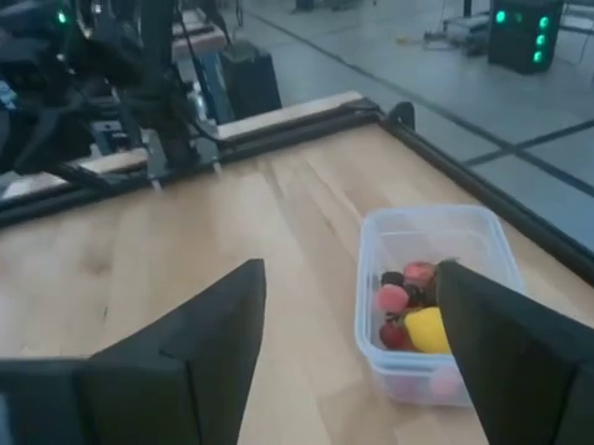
Along where the gripper points, the separation between its tips and the box at (433, 234) is 28 centimeters.
The left/right displacement of the box at (433, 234) relative to the tool tip is 11 centimeters to the right.
